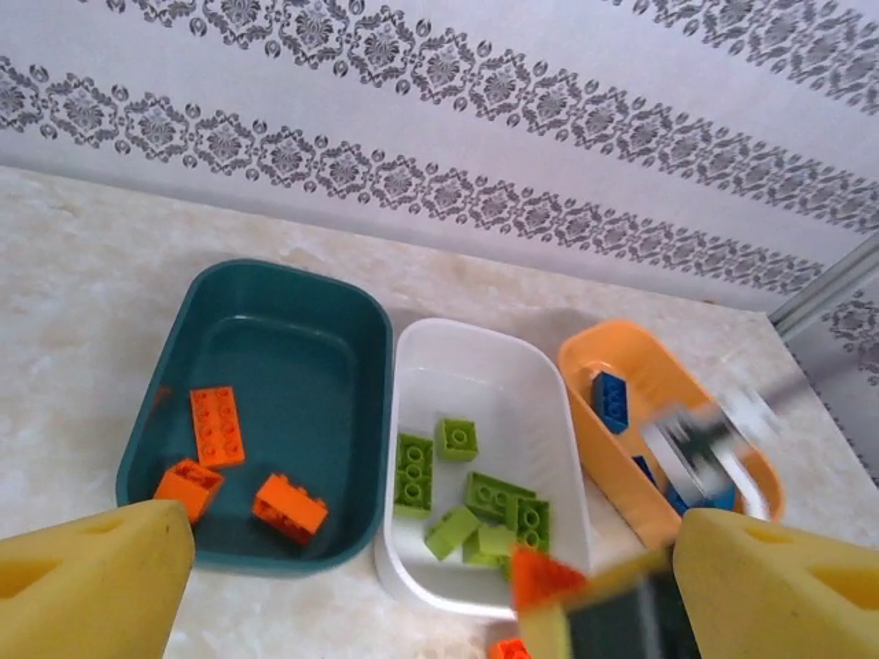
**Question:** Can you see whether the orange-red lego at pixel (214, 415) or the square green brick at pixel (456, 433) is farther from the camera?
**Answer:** the square green brick

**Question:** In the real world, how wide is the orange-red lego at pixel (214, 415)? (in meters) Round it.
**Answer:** 0.03 meters

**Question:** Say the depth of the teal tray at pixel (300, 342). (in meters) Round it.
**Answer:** 0.50 meters

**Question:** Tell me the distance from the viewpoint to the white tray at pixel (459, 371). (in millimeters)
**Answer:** 531 millimeters

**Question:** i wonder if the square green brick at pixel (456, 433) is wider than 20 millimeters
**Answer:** yep

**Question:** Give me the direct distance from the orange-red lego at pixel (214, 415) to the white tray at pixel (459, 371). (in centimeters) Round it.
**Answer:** 23 centimeters

